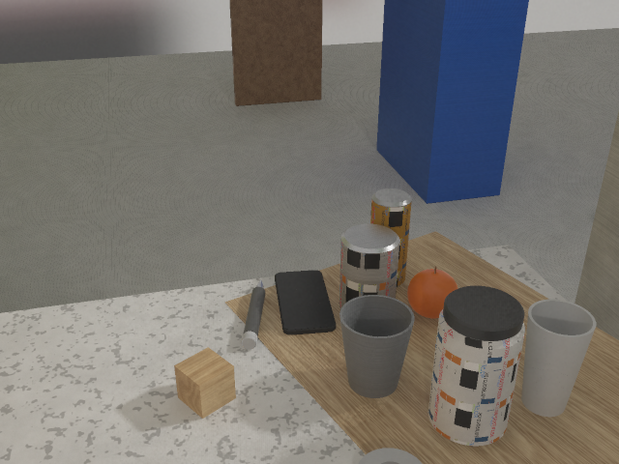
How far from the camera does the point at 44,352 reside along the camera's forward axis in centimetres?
82.6

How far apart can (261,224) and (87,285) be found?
2.284ft

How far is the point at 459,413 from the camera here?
26.40 inches

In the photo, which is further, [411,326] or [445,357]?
[411,326]

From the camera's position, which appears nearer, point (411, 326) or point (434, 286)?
point (411, 326)

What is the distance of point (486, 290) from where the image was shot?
0.677 metres

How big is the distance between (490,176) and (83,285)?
164.0cm

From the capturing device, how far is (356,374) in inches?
29.29

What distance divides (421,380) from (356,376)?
0.086 meters

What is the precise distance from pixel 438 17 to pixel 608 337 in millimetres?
1851

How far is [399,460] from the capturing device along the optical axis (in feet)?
2.137

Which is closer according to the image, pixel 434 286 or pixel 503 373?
pixel 503 373

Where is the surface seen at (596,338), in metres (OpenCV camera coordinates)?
(0.359, 0.134, 0.851)

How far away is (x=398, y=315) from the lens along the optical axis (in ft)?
2.501

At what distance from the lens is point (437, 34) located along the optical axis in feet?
8.155

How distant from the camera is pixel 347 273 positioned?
855mm

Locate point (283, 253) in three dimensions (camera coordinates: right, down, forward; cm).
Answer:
(-9.1, 7.8, 242.0)
